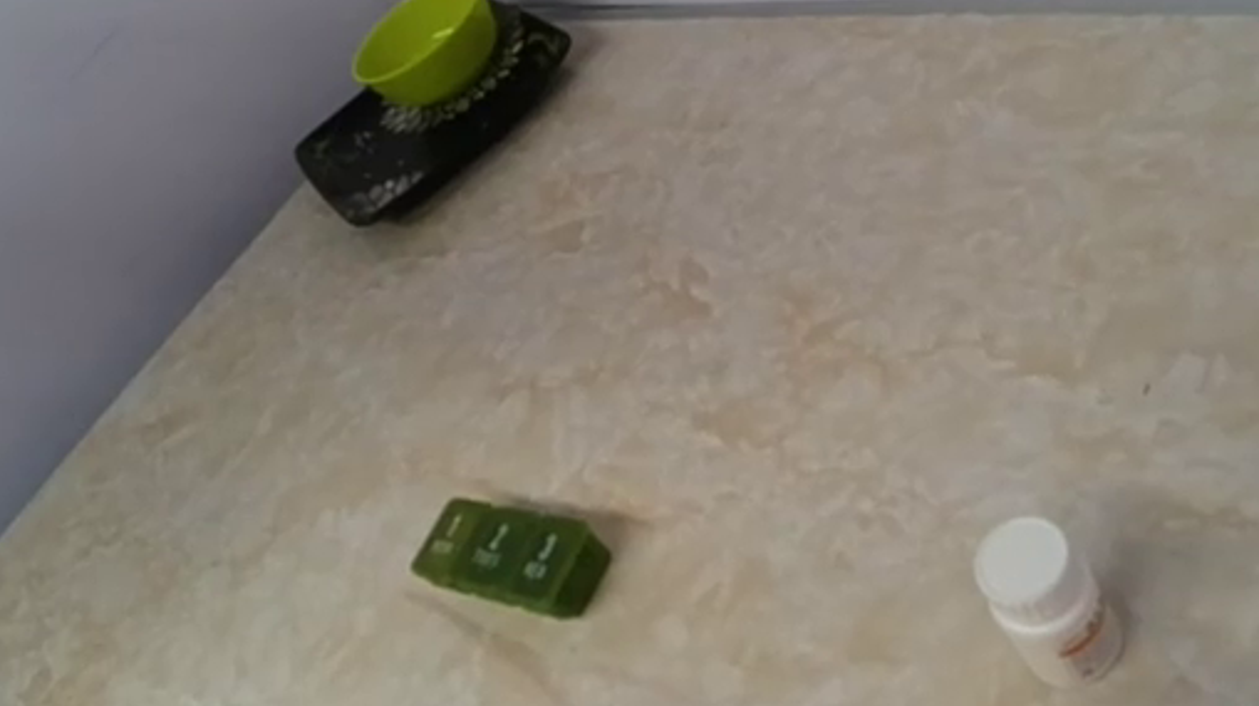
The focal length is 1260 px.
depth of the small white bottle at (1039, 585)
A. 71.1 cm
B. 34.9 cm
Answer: B.
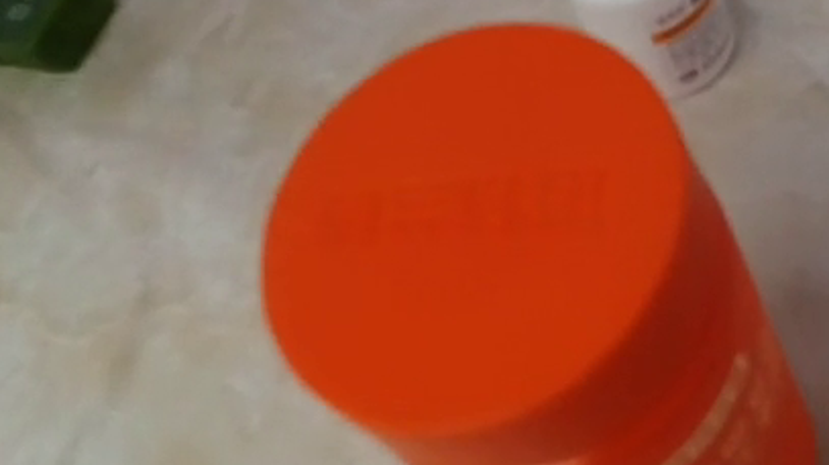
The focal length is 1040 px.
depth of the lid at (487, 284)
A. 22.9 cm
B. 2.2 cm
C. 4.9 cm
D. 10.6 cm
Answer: D.
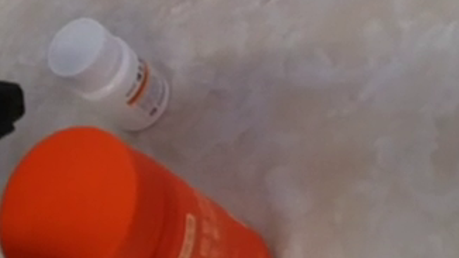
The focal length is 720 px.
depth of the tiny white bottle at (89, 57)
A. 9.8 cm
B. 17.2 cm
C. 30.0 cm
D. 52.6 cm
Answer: C.
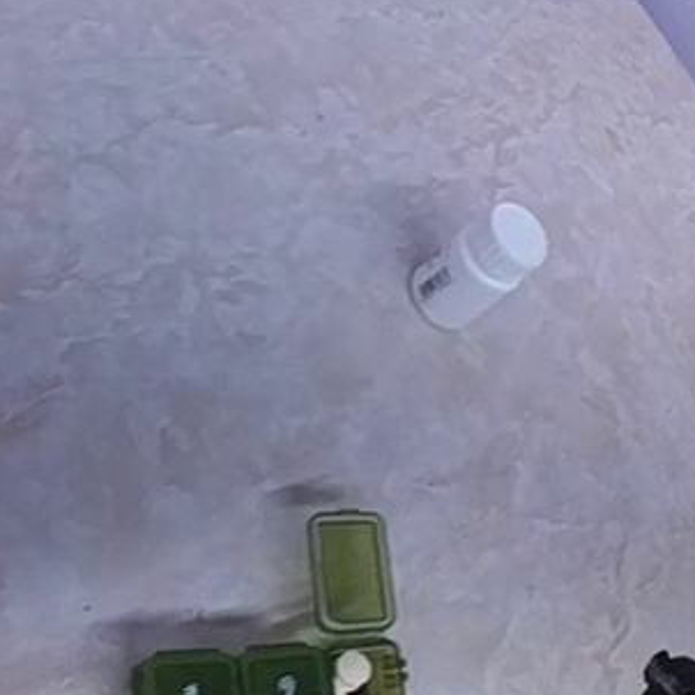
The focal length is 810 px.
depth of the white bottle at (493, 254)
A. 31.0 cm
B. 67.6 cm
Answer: A.
